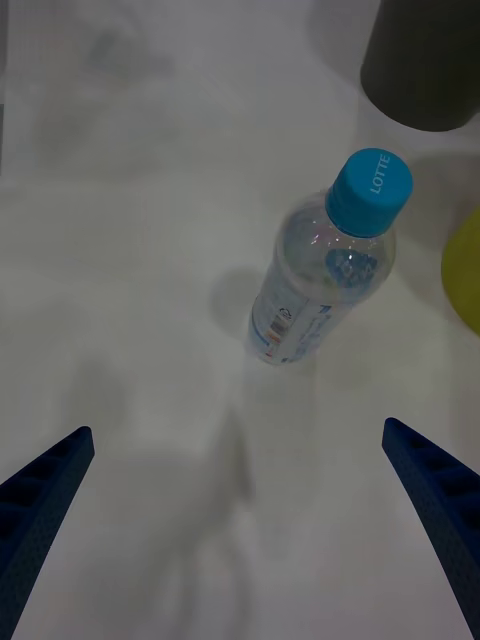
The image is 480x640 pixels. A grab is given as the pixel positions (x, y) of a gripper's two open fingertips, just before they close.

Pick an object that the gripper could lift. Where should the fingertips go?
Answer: [[283, 203], [407, 264]]

